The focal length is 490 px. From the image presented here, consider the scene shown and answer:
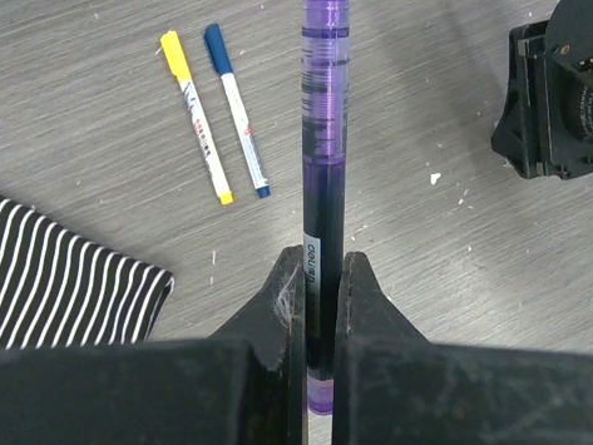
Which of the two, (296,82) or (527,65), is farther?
(296,82)

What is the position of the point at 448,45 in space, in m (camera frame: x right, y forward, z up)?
(0.127, 0.398, 0.148)

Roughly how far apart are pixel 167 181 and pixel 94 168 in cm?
5.5

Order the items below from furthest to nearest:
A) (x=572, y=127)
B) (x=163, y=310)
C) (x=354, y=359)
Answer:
(x=163, y=310), (x=572, y=127), (x=354, y=359)

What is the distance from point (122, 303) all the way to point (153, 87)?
16.5cm

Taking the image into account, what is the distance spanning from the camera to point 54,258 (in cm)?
35.8

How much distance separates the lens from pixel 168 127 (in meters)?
0.382

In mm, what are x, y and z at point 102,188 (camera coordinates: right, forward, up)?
(-146, 376, 26)

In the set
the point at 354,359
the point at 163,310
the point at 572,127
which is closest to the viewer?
the point at 354,359

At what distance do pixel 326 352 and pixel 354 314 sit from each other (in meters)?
0.035

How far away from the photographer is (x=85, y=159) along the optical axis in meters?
0.377

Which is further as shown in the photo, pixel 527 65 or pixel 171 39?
pixel 171 39

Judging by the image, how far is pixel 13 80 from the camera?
0.378 m

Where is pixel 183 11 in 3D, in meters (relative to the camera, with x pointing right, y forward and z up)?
(-0.090, 0.388, 0.168)

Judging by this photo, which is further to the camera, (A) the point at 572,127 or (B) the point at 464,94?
(B) the point at 464,94

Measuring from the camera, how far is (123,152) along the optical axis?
379mm

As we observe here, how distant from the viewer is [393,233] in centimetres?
38.5

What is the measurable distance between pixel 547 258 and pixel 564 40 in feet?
0.802

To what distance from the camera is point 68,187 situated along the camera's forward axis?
0.375 meters

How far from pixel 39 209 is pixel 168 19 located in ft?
0.578

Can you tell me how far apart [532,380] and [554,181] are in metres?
0.413

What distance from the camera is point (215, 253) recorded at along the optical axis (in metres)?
0.377

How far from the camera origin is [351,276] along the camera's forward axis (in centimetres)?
11.5
